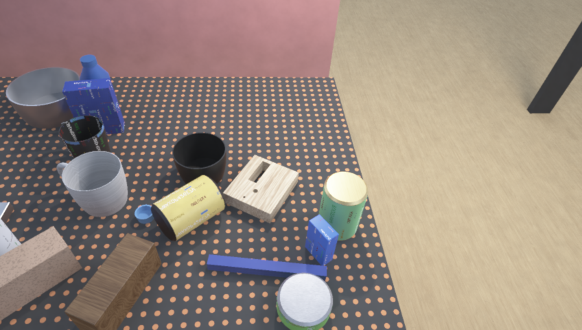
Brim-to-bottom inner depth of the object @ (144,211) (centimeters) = 1.2
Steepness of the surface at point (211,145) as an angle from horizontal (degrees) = 84
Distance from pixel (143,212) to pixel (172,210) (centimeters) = 10.9
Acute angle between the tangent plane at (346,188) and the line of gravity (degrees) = 90
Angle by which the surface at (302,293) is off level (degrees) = 0
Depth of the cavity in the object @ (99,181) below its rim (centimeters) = 8.1
